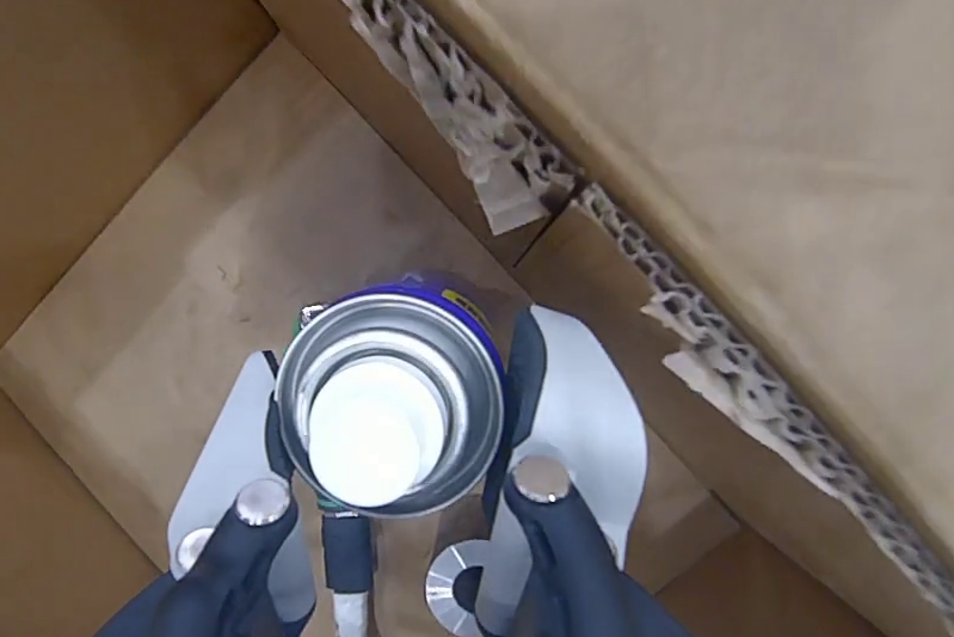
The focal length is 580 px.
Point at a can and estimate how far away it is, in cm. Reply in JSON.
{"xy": [391, 380], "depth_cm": 9.7}
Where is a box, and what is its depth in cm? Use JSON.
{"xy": [67, 60], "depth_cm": 18.3}
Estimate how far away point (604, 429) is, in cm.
9.8
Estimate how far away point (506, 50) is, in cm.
8.4
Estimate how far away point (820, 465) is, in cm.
9.3
